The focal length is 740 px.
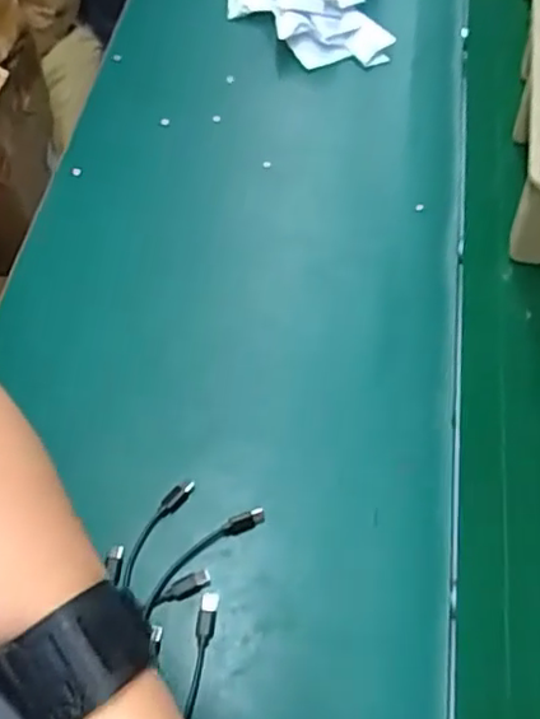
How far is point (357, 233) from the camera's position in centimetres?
61.3

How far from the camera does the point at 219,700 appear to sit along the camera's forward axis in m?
0.447

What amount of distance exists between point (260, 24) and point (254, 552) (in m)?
0.533

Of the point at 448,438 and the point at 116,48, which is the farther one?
the point at 116,48

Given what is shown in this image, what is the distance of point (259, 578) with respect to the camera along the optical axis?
1.573 ft

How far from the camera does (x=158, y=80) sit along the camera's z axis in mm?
693

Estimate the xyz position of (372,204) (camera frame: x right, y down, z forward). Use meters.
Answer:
(0.090, -0.136, 0.631)

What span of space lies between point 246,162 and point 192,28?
190 mm

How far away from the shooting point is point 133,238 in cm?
61.9

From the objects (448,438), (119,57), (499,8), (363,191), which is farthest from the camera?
(499,8)

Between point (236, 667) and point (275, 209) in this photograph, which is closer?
point (236, 667)

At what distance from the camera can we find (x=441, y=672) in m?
0.452

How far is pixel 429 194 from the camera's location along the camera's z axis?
62.9 centimetres

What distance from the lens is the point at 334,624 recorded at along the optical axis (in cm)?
46.2

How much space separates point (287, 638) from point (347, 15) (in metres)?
0.574

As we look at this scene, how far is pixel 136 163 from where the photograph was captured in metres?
0.657

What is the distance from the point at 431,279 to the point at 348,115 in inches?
8.33

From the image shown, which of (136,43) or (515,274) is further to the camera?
(136,43)

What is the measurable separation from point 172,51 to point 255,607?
52.2 centimetres

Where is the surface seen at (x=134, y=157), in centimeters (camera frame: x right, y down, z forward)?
(-12.1, -18.2, 66.0)

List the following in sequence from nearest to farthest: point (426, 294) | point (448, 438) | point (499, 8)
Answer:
point (448, 438) < point (426, 294) < point (499, 8)

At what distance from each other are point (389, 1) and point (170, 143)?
0.307 metres

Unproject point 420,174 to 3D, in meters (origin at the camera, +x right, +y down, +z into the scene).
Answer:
(0.138, -0.169, 0.654)
